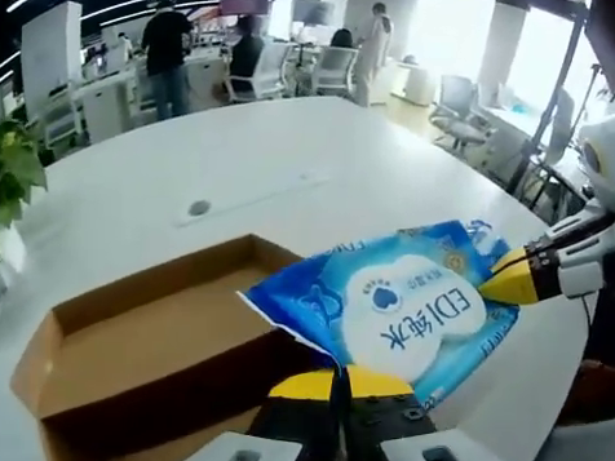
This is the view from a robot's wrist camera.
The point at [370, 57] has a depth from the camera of 113 inches.
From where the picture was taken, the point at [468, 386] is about 9 inches away.
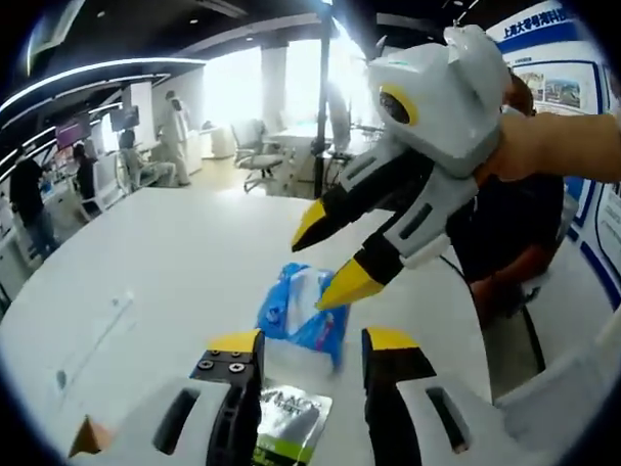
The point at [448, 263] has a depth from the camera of 14 inches.
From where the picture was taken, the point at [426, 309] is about 11 inches away.
